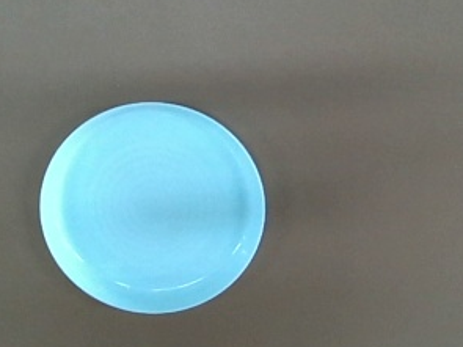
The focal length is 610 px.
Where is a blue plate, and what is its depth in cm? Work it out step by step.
Pixel: (154, 206)
Edges: (75, 130), (230, 285)
Size in pixels = √((230 − 75)² + (285 − 130)²) = 219 px
True size ≈ 18.5 cm
Depth = focal length × true size / size in pixels = 610 × 18.5 / 219 = 51.5 cm
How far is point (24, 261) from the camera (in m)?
0.525
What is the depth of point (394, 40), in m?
0.499
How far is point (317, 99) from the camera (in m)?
0.508
